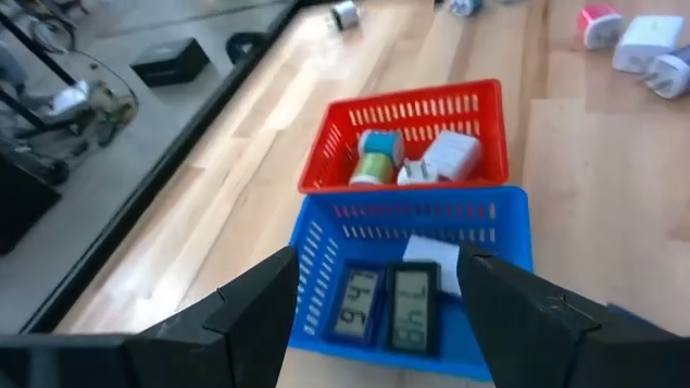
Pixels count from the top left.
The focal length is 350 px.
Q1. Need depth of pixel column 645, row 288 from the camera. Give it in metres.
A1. Maybe 0.209 metres.

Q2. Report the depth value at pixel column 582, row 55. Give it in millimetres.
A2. Roughly 350 millimetres from the viewpoint.

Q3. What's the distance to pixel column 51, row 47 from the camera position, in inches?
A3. Roughly 137.7 inches.

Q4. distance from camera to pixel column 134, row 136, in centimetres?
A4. That's 261.6 centimetres.

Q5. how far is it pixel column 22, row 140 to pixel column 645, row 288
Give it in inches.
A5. Straight line: 155.9 inches.

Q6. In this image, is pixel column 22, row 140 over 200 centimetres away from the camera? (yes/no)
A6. yes

